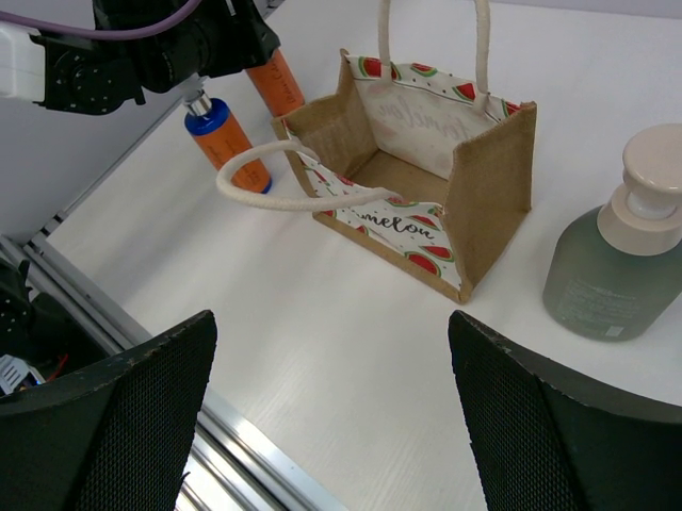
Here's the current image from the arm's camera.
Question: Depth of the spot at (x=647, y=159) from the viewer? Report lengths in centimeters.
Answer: 22.1

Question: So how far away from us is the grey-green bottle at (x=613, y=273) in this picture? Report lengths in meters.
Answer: 0.281

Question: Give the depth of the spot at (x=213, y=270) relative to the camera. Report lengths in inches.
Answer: 21.1

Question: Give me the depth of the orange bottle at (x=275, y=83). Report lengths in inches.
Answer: 21.0

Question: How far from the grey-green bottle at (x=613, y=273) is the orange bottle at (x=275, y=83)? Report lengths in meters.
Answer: 0.438

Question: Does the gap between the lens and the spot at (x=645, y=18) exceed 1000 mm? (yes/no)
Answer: no

